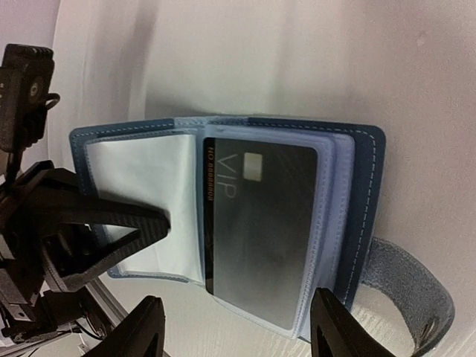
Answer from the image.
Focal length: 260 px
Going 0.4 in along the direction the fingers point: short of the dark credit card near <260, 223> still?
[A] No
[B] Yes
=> B
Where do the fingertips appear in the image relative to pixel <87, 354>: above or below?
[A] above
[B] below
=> A
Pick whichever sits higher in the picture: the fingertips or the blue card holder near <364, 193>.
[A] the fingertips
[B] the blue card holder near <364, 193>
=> B
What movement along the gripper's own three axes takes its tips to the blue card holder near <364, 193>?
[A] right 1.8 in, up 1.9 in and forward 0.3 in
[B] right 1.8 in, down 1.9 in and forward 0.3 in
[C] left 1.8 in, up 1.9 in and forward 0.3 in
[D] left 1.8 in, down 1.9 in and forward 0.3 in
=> A
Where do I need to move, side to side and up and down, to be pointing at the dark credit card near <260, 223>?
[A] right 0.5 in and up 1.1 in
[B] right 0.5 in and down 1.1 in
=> A
